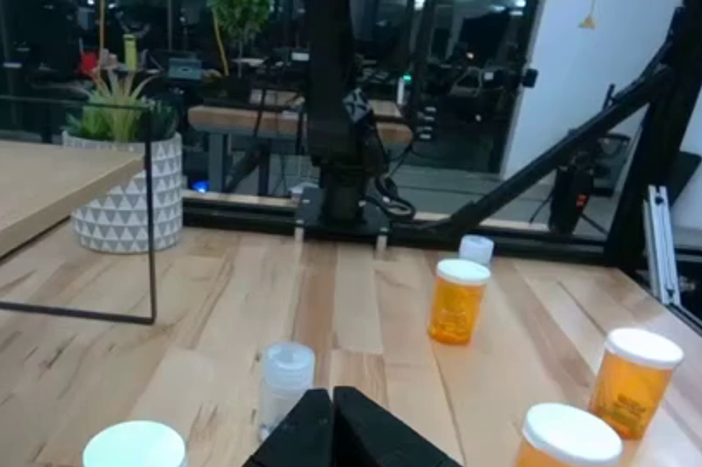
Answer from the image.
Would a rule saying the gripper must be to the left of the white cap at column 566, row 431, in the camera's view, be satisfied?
yes

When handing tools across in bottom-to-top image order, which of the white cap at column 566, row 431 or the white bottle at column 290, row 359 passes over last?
the white bottle

